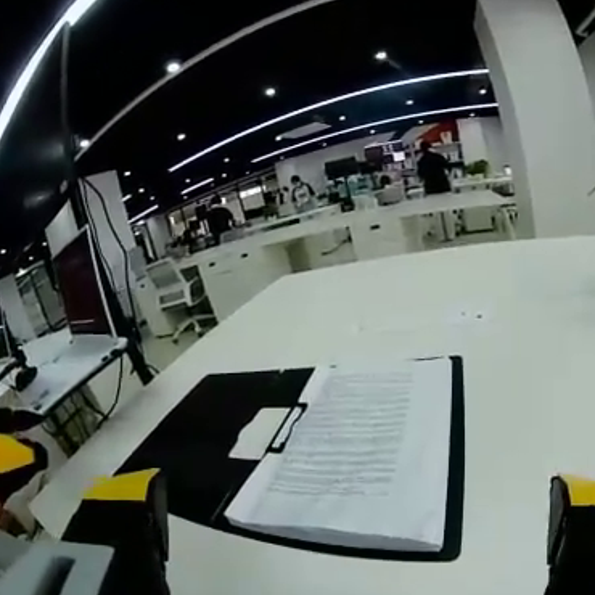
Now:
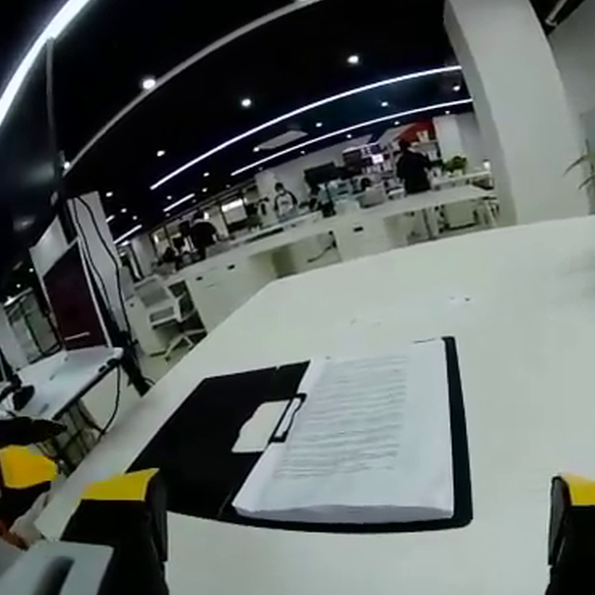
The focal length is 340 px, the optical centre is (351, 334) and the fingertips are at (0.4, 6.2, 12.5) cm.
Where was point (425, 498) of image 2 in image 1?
[416, 528]
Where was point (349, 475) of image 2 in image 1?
[343, 497]
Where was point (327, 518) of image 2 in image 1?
[319, 539]
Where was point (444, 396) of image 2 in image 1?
[446, 420]
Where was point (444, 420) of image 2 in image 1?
[443, 447]
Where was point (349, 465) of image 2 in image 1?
[344, 487]
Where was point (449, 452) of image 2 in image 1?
[444, 482]
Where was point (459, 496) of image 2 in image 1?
[449, 529]
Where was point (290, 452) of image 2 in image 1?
[286, 466]
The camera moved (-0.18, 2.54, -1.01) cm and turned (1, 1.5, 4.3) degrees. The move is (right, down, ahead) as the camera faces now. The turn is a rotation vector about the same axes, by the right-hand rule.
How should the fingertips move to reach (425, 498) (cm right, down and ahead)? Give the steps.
Same point in image 1: (416, 528)
Lens distortion: too large to triangulate
Estimated depth ~ 25.2 cm
Right of the camera ~ 6.1 cm
Down from the camera ~ 13.4 cm
From the fingertips = (right, down, depth) - fingertips = (6.1, 13.4, 25.2) - (0.4, 6.2, 12.5) = (5.7, 7.2, 12.7) cm
Would closing now pinch that exact spot? no
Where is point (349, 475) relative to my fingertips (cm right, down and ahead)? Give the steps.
Same point in image 1: (343, 497)
Lens distortion: too large to triangulate
Estimated depth ~ 30.3 cm
Right of the camera ~ -0.2 cm
Down from the camera ~ 13.3 cm
From the fingertips = (right, down, depth) - fingertips = (-0.2, 13.3, 30.3) - (0.4, 6.2, 12.5) = (-0.6, 7.1, 17.8) cm
Would closing now pinch that exact spot? no
